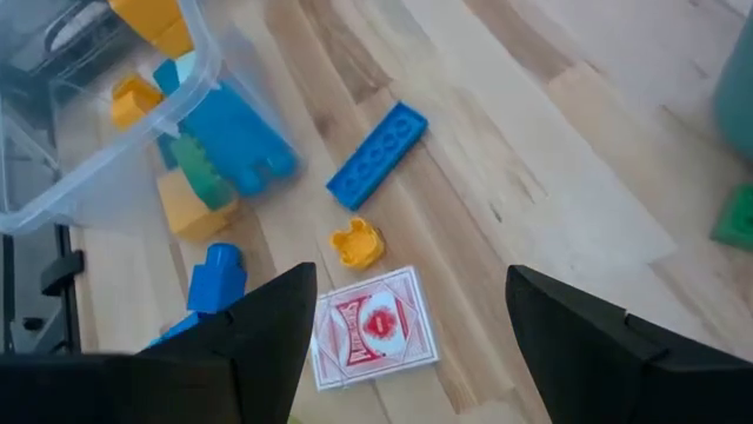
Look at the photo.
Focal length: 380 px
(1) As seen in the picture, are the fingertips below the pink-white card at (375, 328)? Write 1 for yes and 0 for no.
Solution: 0
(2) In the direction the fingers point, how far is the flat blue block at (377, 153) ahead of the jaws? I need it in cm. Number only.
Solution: 22.2
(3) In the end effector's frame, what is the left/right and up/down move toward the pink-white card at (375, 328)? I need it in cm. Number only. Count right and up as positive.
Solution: -1.1, -11.4
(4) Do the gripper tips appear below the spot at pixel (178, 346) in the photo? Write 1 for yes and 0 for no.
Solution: 0
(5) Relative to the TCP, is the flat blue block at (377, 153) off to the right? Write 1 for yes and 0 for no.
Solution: 0
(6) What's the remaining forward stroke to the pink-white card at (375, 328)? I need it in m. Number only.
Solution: 0.128
